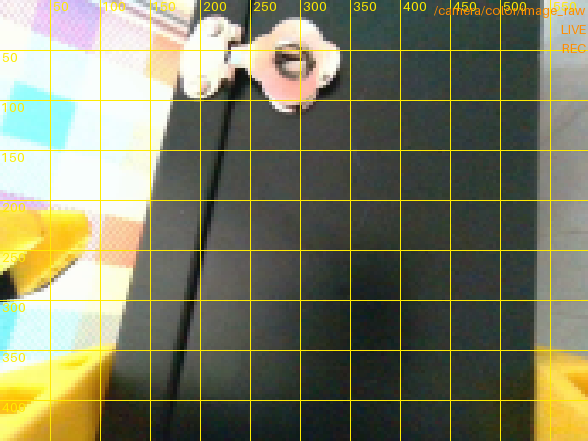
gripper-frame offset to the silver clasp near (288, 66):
0.1 inches left, 2.7 inches up, 1.0 inches forward
